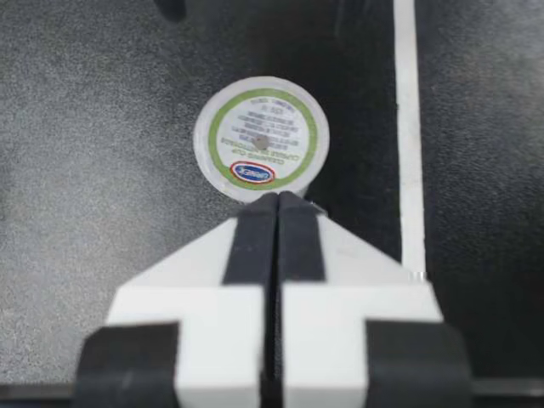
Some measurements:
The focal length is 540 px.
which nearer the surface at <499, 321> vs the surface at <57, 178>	the surface at <499, 321>
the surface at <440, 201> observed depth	223 millimetres
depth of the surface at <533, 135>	227 millimetres
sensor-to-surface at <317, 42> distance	248 millimetres
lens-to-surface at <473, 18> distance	245 millimetres
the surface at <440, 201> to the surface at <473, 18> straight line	89 millimetres
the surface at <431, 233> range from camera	220 millimetres
